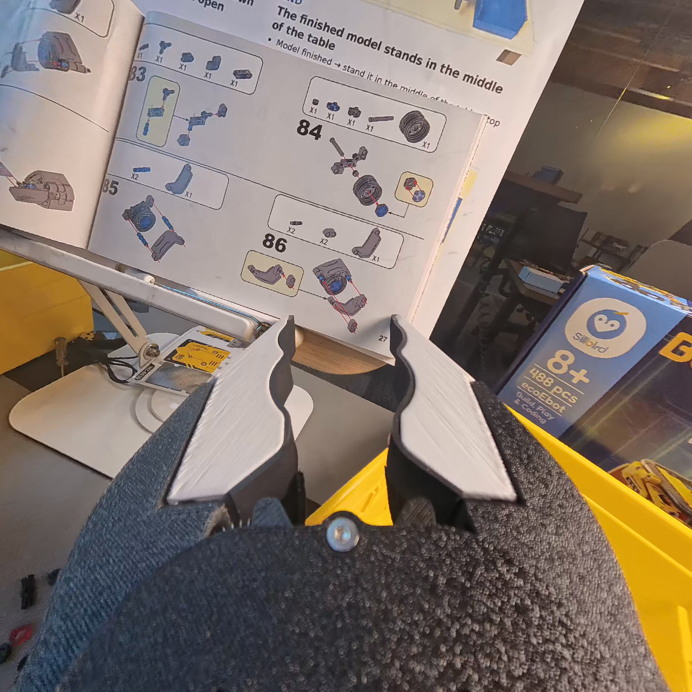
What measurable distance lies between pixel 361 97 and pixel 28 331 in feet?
1.143

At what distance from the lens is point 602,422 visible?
232 millimetres

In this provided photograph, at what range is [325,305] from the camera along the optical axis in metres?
0.159

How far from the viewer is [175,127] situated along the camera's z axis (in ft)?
0.498

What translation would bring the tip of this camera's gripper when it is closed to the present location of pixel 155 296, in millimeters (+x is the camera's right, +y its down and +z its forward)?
(-99, -11, -1)

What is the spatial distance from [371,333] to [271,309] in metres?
0.057

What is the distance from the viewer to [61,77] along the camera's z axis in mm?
142

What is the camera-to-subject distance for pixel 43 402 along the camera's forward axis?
0.255m

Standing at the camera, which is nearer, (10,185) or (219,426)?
(219,426)

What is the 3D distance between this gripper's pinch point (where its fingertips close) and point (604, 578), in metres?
0.124

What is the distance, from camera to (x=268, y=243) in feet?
0.515

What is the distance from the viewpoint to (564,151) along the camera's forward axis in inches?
116.02

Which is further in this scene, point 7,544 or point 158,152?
point 7,544

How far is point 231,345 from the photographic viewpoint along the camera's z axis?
1.241ft

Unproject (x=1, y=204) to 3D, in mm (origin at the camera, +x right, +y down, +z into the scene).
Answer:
(-171, -70, 144)

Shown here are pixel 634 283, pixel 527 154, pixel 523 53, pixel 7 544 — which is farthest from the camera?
pixel 527 154

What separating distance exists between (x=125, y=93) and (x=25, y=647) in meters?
0.295

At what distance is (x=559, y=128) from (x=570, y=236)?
70.69 inches

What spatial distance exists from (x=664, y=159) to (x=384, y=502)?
4.254 m

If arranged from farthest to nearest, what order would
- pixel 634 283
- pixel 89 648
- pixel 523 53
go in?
pixel 634 283 → pixel 523 53 → pixel 89 648

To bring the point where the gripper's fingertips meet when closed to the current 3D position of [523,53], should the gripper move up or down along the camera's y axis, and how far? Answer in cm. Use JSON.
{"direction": "up", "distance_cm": 13.0}

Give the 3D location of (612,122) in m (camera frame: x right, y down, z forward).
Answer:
(2.543, -2.134, 2.766)

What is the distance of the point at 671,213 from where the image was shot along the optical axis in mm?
2755

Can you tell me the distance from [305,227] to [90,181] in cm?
11.8

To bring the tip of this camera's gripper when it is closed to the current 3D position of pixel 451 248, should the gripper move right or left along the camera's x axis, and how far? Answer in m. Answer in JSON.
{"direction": "right", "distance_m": 0.056}

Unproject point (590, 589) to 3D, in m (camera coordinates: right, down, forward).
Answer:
(0.041, 0.040, 0.048)

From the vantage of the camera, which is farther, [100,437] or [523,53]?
[100,437]
